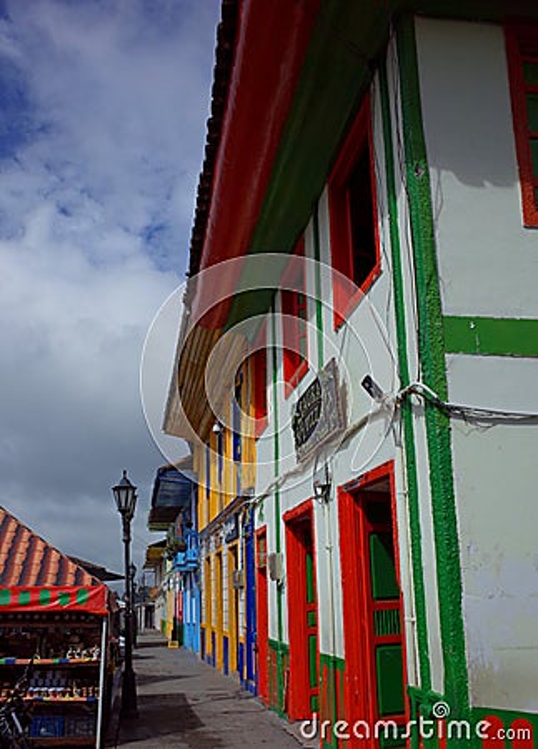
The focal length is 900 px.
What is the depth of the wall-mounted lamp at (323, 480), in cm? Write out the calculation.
Edge pixels: (324, 464), (324, 503)
True span ≈ 35.6 cm
Span in the image = 503 - 464 = 39 px
Distance = focal length × true span / span in the image = 900 × 35.6 / 39 = 821.5 cm
